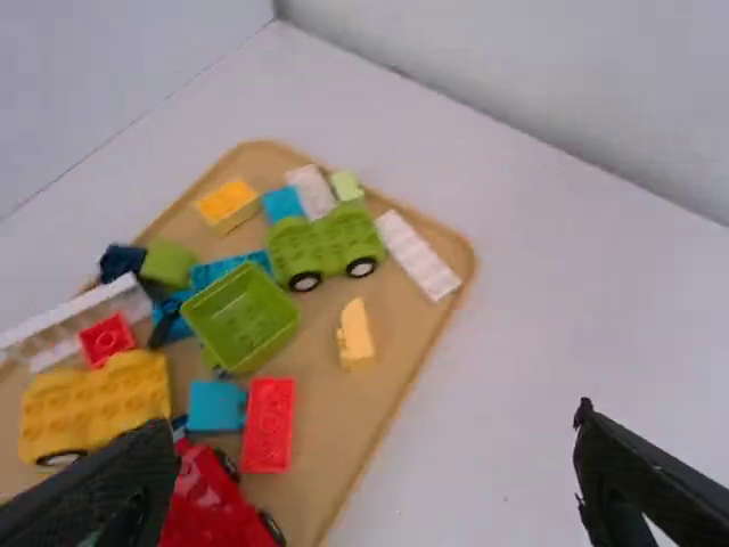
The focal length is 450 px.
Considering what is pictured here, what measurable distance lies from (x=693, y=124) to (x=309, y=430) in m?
0.445

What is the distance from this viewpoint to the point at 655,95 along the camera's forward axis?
1.373 feet

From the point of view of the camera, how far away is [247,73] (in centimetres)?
52.1

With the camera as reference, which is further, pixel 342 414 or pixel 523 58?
pixel 523 58

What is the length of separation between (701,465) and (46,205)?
1.959 ft

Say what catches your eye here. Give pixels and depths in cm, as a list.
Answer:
- green open-topped box (242, 318): 33.7 cm
- flat red block (270, 425): 31.3 cm
- white block (416, 252): 39.4 cm
- blue block (218, 405): 30.2 cm
- small red block (106, 339): 32.9 cm
- tan tray (325, 423): 32.7 cm

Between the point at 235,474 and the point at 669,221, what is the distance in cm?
45.6

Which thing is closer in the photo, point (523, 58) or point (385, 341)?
point (385, 341)

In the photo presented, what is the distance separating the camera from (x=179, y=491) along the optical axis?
0.266 m

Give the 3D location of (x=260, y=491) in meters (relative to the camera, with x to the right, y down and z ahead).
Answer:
(-0.078, 0.146, 0.301)

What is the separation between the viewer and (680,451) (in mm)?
331

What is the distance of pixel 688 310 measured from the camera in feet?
1.288

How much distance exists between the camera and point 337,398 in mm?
336

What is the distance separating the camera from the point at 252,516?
0.269 m

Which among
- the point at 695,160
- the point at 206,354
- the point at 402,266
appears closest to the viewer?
the point at 206,354

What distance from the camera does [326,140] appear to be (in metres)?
0.473

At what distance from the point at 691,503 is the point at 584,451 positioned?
3.0 centimetres

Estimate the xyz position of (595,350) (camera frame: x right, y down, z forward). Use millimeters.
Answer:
(184, 60, 369)
